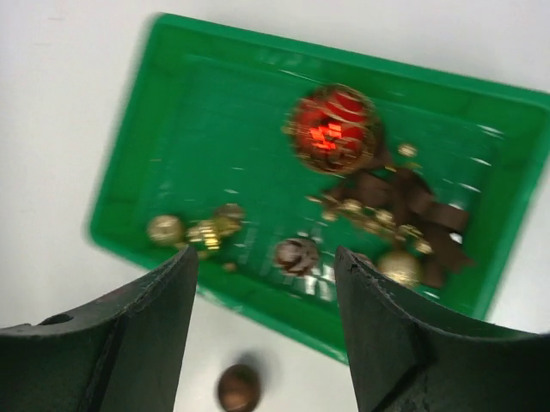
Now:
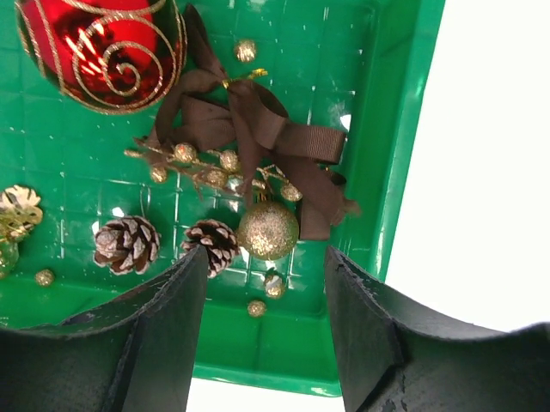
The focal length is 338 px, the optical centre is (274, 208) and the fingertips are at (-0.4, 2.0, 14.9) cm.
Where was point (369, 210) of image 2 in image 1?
[479, 267]
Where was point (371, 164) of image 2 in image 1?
[486, 237]
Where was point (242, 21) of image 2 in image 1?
[410, 131]
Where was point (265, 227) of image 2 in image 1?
[398, 266]
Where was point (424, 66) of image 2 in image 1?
[533, 180]
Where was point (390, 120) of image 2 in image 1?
[505, 210]
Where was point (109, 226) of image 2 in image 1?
[288, 241]
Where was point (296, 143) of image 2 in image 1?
[434, 214]
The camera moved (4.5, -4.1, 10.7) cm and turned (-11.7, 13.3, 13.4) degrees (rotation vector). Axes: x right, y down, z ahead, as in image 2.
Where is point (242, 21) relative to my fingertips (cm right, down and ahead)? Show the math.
In image 1: (410, 131)
Lens distortion: small
Without the rotation = (410, 131) rotated by (11.7, -13.3, -13.4) degrees = (303, 39)
Disparity in x = 303 - 242 = 61 px
Pixels from centre = 303 - 274 = 29 px
Depth = (focal length · move right - pixels from centre · move ahead) / disparity = (338 · 4.5 - 29 · 10.7) / 61 = (1521 - 310.3) / 61 = 1210.7 / 61 = 19.8 cm
Right of the camera = (x - centre x) · depth / focal length = (242 - 274) · 19.8 / 338 = -1.9 cm
Down from the camera = (y - centre y) · depth / focal length = (21 - 208) · 19.8 / 338 = -11.0 cm
Offset = (right, down, depth) - fingertips = (-1.9, -11.0, 19.8) - (-0.4, 2.0, 14.9) = (-1.5, -13.0, 4.9) cm
Is that point where the fingertips would close? no
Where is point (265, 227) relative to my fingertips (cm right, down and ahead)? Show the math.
In image 1: (398, 266)
Lens distortion: small
Without the rotation = (398, 266) rotated by (11.7, -13.3, -13.4) degrees = (316, 176)
Disparity in x = 316 - 265 = 51 px
Pixels from centre = 316 - 274 = 42 px
Depth = (focal length · move right - pixels from centre · move ahead) / disparity = (338 · 4.5 - 42 · 10.7) / 51 = (1521 - 449.4) / 51 = 1071.6 / 51 = 21.0 cm
Right of the camera = (x - centre x) · depth / focal length = (265 - 274) · 21.0 / 338 = -0.6 cm
Down from the camera = (y - centre y) · depth / focal length = (227 - 208) · 21.0 / 338 = 1.2 cm
Offset = (right, down, depth) - fingertips = (-0.6, 1.2, 21.0) - (-0.4, 2.0, 14.9) = (-0.2, -0.8, 6.1) cm
Is that point where the fingertips would close? no
